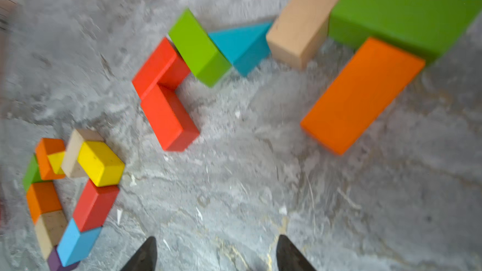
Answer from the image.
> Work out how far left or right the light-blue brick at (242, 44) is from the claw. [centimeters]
1.8 centimeters to the right.
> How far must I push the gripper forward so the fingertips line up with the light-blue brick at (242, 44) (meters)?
Approximately 0.099 meters.
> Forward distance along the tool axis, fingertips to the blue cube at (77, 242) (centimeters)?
Approximately 9.3 centimeters.
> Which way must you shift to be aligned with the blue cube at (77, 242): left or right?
Left.
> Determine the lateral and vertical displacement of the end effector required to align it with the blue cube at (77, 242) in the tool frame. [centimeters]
18.0 centimeters to the left, then 12.4 centimeters down.
